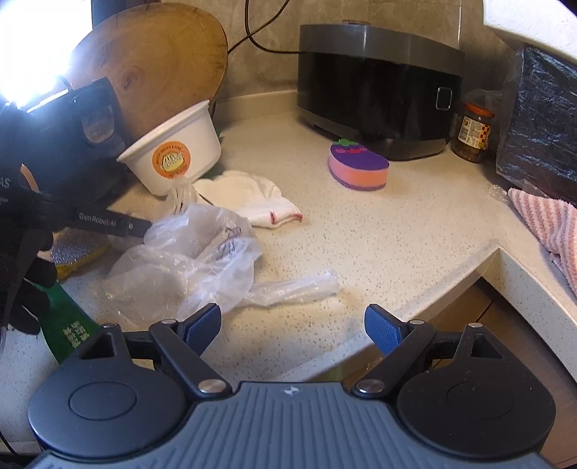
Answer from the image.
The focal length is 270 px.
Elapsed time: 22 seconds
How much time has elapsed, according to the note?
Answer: 22 seconds
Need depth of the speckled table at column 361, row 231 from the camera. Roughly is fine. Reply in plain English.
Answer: The depth of the speckled table at column 361, row 231 is 28 cm.
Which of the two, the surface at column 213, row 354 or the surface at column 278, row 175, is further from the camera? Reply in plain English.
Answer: Between the surface at column 278, row 175 and the surface at column 213, row 354, the one that lies farther from the camera is the surface at column 278, row 175.
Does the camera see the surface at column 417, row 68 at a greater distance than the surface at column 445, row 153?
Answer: Nope
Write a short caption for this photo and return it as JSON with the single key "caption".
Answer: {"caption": "Black gripper parts in front of a cluttered speckled countertop"}
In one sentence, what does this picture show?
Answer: A speckled countertop holds crumpled clear plastic, a white cloth-like item, a lidded jar and a large black rounded object, with black gripper parts in the foreground.
